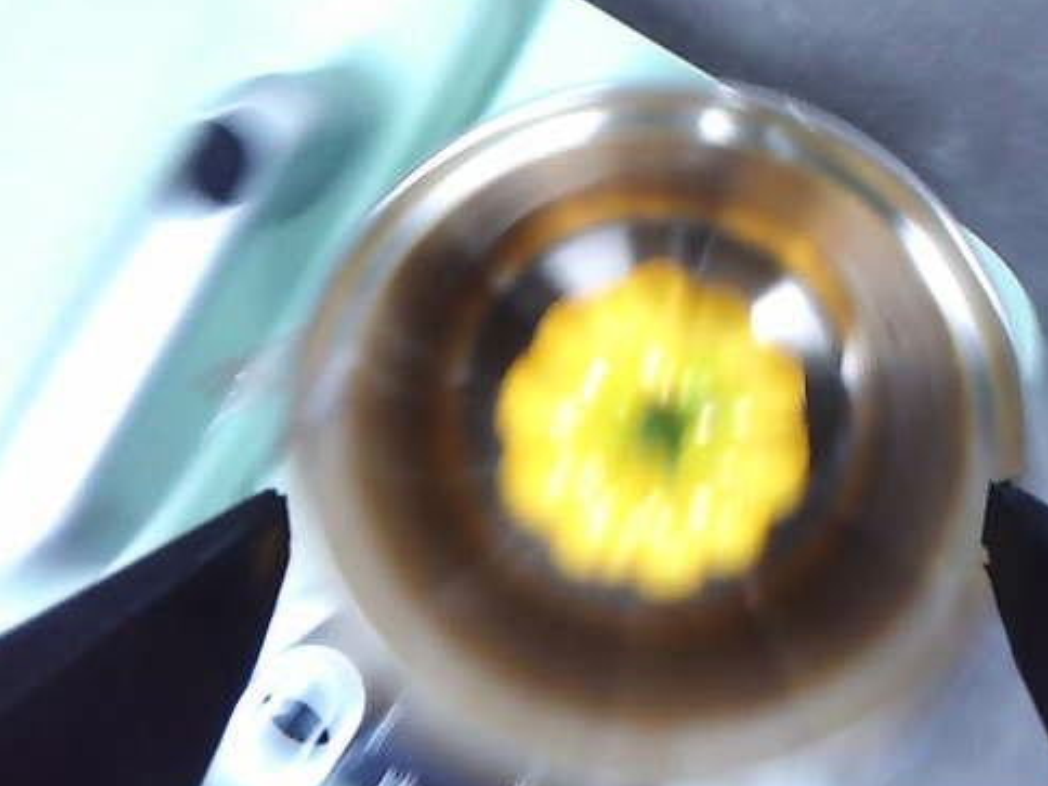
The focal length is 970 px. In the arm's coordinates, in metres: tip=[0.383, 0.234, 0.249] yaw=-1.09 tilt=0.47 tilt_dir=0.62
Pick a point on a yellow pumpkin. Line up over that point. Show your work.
Yellow pumpkin: at (657, 425)
Spot straight below the gripper: (669, 455)
Offset right in the image ≈ -0.003 m
Offset up in the image ≈ 0.006 m
Image right, in the arm's axes = (cos(yaw), sin(yaw)) = (cos(-1.09), sin(-1.09)) = (0.462, -0.887)
Image up, in the arm's axes = (-sin(yaw), cos(yaw)) = (0.887, 0.462)
Move = offset right · image right + offset up · image up = -0.003 · (0.462, -0.887) + 0.006 · (0.887, 0.462) = (0.004, 0.005) m
Target = tip + move = (0.383, 0.234) + (0.004, 0.005) = (0.387, 0.239) m
Distance to move = √(0.004² + 0.005²) = 0.006 m
Lined up to begin with (within 0.02 m)? 0.006 < 0.02, so yes
